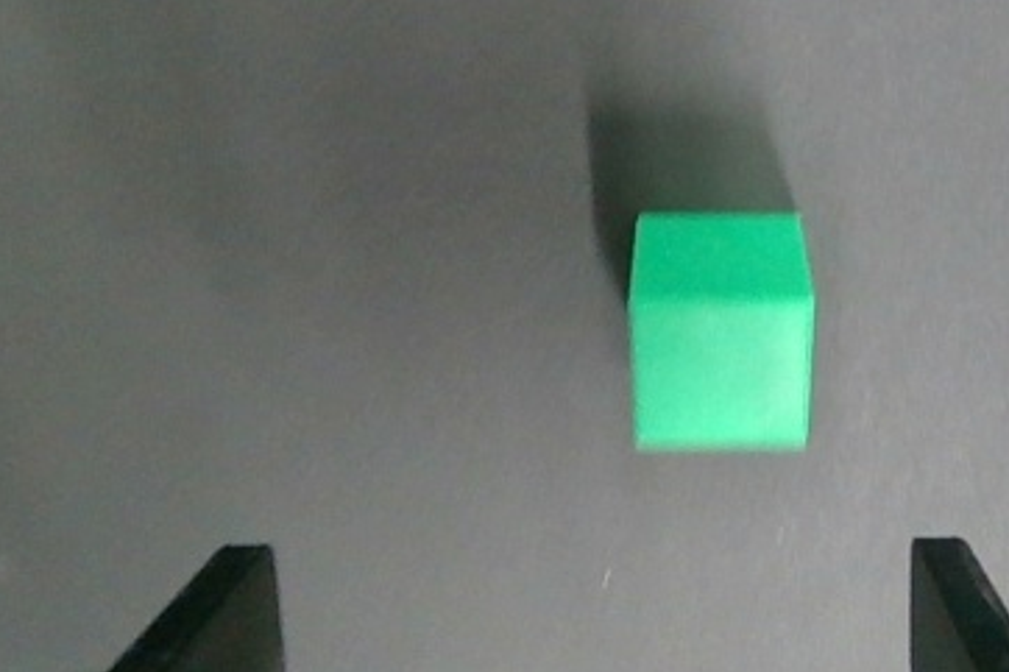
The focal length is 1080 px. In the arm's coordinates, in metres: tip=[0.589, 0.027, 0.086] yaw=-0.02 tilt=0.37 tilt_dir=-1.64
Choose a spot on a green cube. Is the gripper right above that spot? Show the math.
Green cube: at (720, 330)
Spot straight below the gripper: (625, 305)
Error right in the image ≈ 0.021 m
Error up in the image ≈ 0.014 m (as if seen from straight overhead; perspective puts the point's pixel below the landing spot)
Image right, in the arm's axes = (cos(yaw), sin(yaw)) = (cos(-0.02), sin(-0.02)) = (1.000, -0.020)
Image up, in the arm's axes = (-sin(yaw), cos(yaw)) = (0.020, 1.000)
Move = error right × image right + error up × image up = 0.021 × (1.000, -0.020) + 0.014 × (0.020, 1.000) = (0.021, 0.014) m
Goal = tip + move = (0.589, 0.027) + (0.021, 0.014) = (0.610, 0.041) m
Distance to move = √(0.021² + 0.014²) = 0.025 m
Lined up (within 0.02 m)? 0.025 ≥ 0.02, so no
